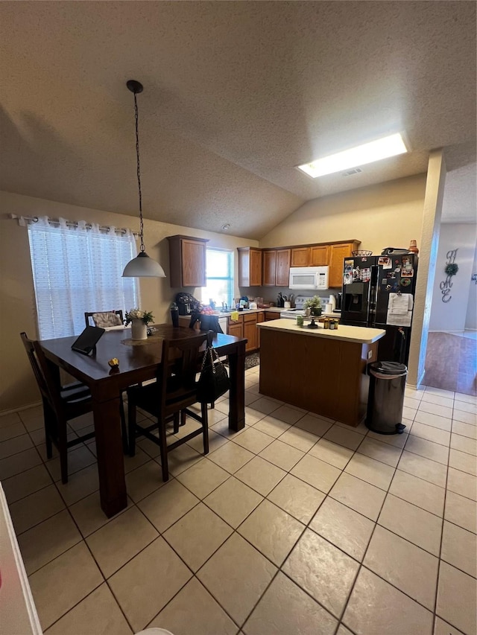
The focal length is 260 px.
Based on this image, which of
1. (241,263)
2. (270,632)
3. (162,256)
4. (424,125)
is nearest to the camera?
(270,632)

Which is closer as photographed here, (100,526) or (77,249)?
(100,526)

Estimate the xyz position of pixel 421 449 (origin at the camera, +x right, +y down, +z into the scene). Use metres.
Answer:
(1.61, 1.16, 2.25)

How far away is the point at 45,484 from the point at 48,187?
9.82 ft

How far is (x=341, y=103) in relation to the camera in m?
2.30

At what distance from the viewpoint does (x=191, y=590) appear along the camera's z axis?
1245 millimetres

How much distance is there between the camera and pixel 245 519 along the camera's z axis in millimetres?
1603

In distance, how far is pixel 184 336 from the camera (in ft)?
8.57

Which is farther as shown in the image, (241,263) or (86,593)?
(241,263)

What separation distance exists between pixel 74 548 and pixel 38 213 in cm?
330

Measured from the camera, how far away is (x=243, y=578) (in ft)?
4.26

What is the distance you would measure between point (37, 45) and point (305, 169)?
3.11 m

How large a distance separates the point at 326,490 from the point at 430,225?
3.30 meters

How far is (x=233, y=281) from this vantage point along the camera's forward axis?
18.6 feet

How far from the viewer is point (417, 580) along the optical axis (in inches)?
50.8

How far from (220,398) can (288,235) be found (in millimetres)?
3817

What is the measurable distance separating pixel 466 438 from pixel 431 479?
2.79 feet

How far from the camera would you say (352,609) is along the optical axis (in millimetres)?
1180

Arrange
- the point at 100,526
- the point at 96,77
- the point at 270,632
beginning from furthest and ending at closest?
the point at 96,77 → the point at 100,526 → the point at 270,632

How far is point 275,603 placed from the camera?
1.20m

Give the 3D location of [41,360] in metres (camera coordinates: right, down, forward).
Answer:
(-1.32, 0.29, 1.72)

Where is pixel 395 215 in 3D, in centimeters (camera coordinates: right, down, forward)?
(254, -165, 414)

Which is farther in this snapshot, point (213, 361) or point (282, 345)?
point (282, 345)
